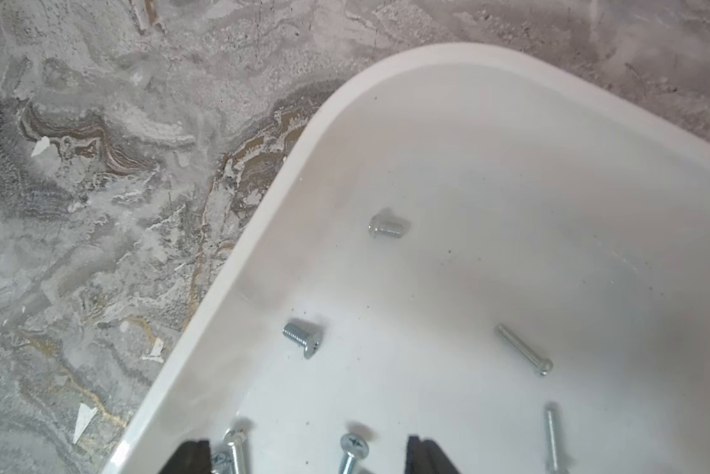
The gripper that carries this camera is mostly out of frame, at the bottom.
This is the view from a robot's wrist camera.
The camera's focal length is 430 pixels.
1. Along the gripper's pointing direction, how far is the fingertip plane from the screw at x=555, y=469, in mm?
That'd be 46 millimeters.
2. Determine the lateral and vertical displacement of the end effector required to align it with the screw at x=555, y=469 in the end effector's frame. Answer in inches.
Go 3.7 inches right and 2.6 inches down.
